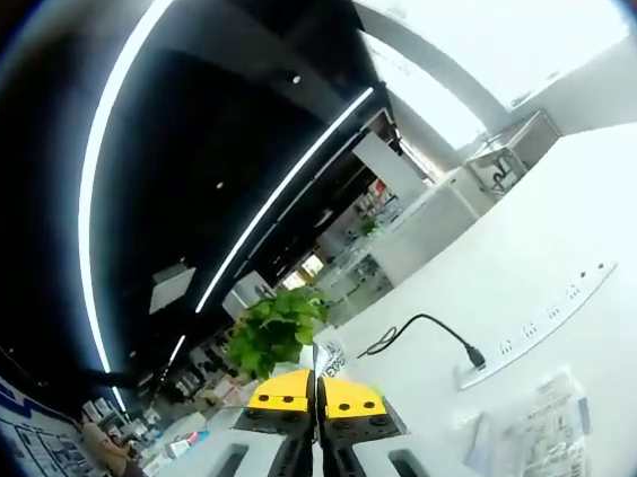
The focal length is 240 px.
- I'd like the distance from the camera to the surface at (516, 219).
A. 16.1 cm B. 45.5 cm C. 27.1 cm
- B.
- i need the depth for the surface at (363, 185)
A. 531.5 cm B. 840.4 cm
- A.
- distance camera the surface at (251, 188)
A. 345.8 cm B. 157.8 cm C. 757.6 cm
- A.
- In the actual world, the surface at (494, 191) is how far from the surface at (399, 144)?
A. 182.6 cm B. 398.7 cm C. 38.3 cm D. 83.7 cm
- B.
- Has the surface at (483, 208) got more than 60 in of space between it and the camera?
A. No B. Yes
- B.
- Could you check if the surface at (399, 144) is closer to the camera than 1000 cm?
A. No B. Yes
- B.
